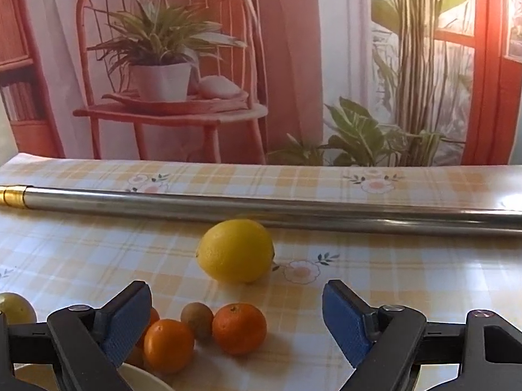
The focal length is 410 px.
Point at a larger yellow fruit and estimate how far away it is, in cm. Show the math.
Pixel: (235, 250)
Endpoints: (196, 251), (274, 251)
Size in pixels = 274 - 196 = 78 px
Actual size: about 6.3 cm
Depth = focal length * actual size / size in pixels = 410 * 6.3 / 78 = 33.1 cm
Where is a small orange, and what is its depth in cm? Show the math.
Pixel: (239, 326)
Endpoints: (211, 329), (266, 329)
Size in pixels = 266 - 211 = 55 px
Actual size: about 3.8 cm
Depth = focal length * actual size / size in pixels = 410 * 3.8 / 55 = 28.3 cm
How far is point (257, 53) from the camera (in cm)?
72.8
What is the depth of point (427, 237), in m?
0.35
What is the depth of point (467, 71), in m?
0.61
